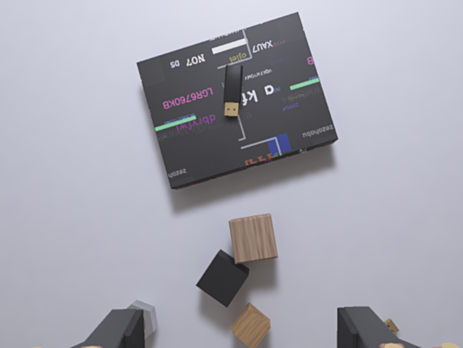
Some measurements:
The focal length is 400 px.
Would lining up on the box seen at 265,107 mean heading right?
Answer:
yes
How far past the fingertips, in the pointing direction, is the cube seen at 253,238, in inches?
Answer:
7.9 in
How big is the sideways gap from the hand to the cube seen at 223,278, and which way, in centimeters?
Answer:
1.3 cm to the left
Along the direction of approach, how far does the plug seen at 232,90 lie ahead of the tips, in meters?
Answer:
0.226 m
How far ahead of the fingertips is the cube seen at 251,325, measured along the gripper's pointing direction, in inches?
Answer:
7.8 in
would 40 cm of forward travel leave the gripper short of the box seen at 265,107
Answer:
no
